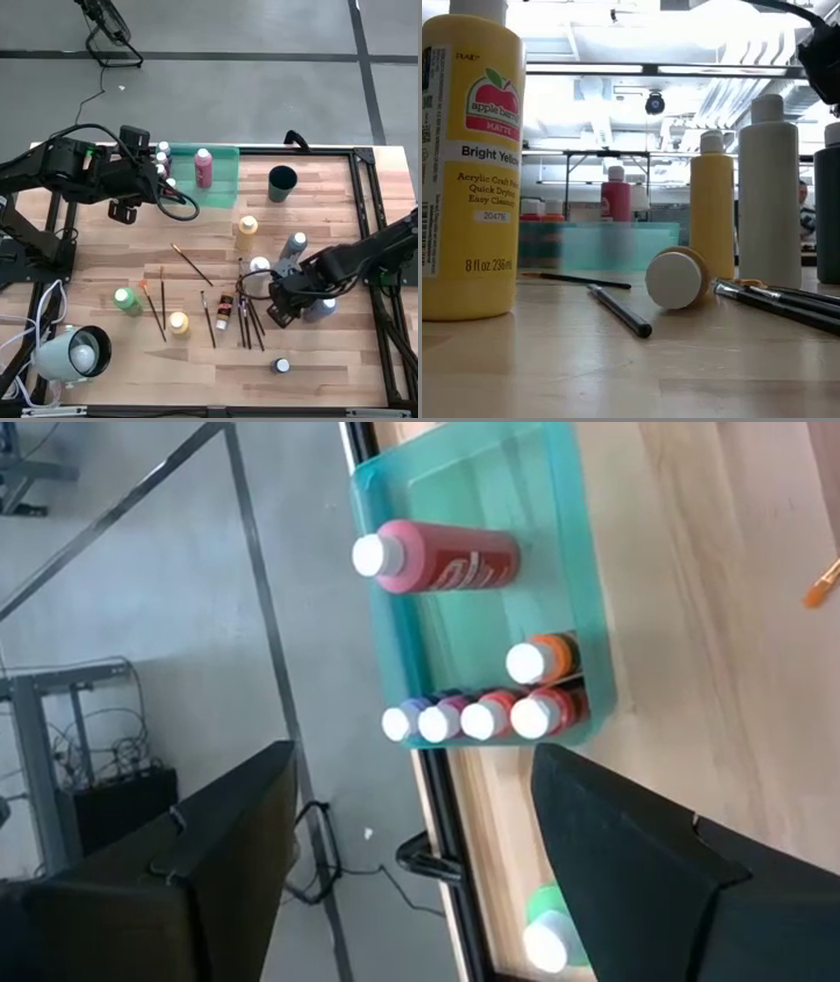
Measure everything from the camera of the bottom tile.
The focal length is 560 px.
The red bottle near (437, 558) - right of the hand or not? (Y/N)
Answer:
Y
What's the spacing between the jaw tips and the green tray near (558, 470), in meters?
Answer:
0.370 m
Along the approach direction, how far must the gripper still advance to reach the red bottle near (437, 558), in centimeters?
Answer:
28.6 cm
